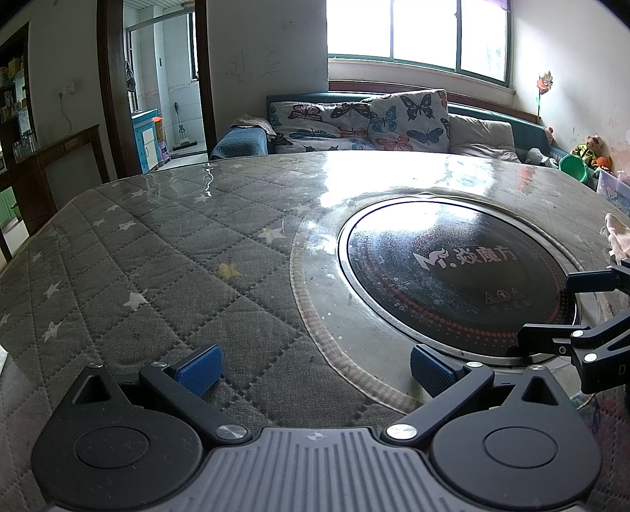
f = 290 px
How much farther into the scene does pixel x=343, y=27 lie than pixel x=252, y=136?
It's 0.7 m deeper.

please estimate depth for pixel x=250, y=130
Somewhere near 1.3 m.

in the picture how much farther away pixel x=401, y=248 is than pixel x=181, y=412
0.2 m farther.

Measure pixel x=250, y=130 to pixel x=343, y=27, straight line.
Around 1.7 m, point to point.

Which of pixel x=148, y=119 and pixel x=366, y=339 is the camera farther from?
That would be pixel x=148, y=119.

